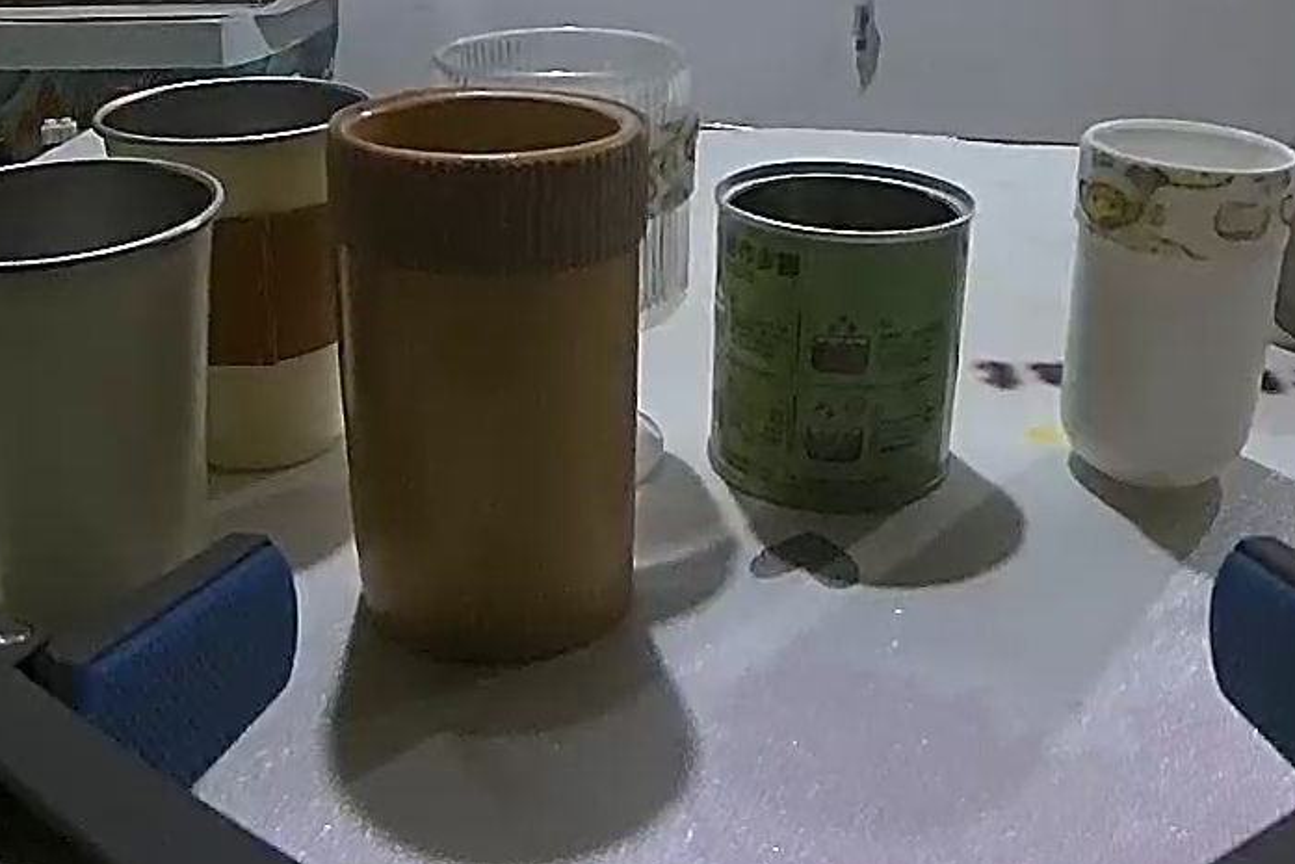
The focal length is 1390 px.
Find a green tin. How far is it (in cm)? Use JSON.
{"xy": [838, 337], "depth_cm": 37.3}
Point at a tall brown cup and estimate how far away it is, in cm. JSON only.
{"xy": [489, 363], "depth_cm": 29.0}
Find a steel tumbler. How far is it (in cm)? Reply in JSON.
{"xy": [52, 363], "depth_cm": 26.3}
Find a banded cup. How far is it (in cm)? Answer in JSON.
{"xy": [257, 281], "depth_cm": 36.6}
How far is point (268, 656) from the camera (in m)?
0.13
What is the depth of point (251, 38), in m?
1.16
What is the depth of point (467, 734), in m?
0.28
